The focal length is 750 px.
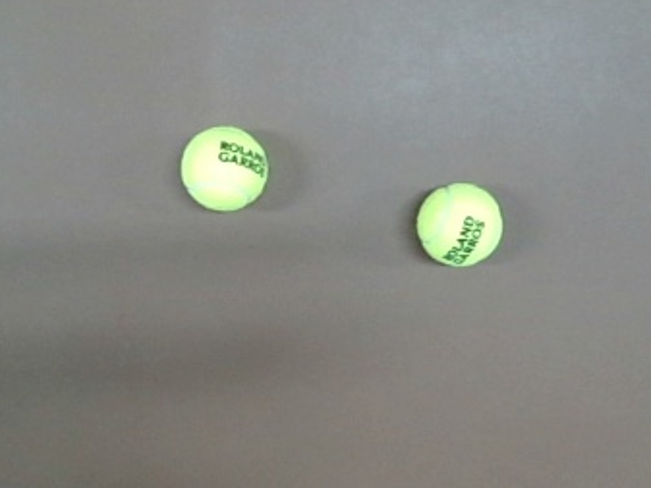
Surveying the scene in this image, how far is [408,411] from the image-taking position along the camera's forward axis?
672 mm

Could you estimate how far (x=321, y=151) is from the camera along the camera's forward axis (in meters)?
0.64

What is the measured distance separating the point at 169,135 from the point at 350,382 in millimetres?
267

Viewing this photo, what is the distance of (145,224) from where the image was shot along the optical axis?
0.65m

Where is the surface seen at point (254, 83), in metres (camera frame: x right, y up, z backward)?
(-0.059, 0.135, -0.632)

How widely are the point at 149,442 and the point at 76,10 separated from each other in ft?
1.25

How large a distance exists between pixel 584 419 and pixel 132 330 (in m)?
0.41

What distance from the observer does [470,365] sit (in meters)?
0.66

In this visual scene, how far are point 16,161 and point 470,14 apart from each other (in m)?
0.40

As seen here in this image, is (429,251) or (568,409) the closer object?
(429,251)

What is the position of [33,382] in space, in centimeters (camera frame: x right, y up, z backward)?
(-25.8, -12.4, -67.6)

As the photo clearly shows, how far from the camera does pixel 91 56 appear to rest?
632 mm

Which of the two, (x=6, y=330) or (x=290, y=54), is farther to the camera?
(x=6, y=330)

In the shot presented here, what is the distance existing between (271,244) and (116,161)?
0.487 ft

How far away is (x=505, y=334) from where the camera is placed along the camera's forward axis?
659mm

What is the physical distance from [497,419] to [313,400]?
167mm

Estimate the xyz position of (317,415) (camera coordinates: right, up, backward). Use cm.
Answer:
(-0.6, -15.5, -67.4)

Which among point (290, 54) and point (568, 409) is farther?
point (568, 409)

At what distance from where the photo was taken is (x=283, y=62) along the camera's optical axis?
629mm

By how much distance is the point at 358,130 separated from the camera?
636 mm

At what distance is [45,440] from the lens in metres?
0.68
